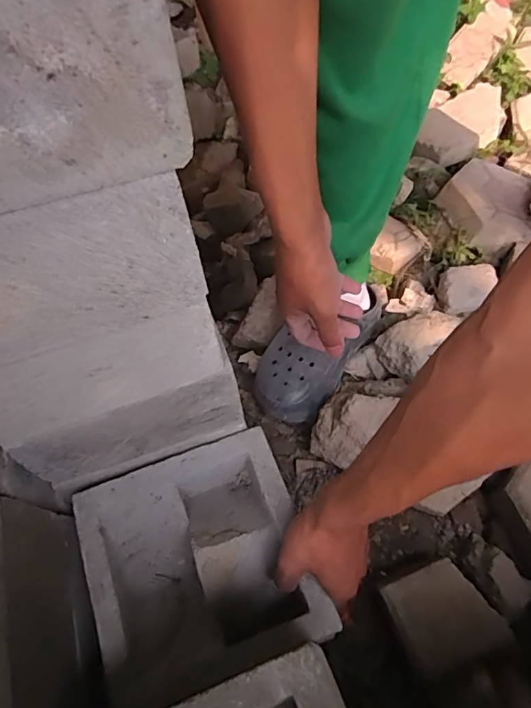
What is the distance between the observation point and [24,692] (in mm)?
320

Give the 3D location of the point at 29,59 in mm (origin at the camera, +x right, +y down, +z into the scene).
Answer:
(-89, -111, 188)

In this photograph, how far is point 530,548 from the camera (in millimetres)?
571

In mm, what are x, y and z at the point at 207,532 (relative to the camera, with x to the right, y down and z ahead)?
(-55, 169, 451)

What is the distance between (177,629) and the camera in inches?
16.52

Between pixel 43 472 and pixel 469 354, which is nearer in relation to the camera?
pixel 469 354

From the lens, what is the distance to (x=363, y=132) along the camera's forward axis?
0.500 m

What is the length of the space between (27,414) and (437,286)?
0.689 metres

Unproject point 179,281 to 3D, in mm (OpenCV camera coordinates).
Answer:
(-53, -44, 302)

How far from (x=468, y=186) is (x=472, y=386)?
75.4 centimetres

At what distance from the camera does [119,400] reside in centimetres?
39.1

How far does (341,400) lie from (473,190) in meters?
0.496

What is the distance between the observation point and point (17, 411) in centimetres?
35.4

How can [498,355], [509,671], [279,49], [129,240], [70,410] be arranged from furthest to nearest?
[509,671], [70,410], [279,49], [129,240], [498,355]

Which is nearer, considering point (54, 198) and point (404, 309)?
point (54, 198)

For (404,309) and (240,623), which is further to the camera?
(404,309)

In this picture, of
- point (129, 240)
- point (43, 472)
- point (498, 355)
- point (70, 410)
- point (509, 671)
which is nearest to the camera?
point (498, 355)

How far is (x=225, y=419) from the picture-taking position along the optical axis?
0.478 meters

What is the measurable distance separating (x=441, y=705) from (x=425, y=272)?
63.5 centimetres

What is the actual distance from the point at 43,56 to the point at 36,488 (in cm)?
37.2

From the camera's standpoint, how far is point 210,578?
0.430m

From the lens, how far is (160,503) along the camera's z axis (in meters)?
0.469

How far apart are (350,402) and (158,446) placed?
26.0cm
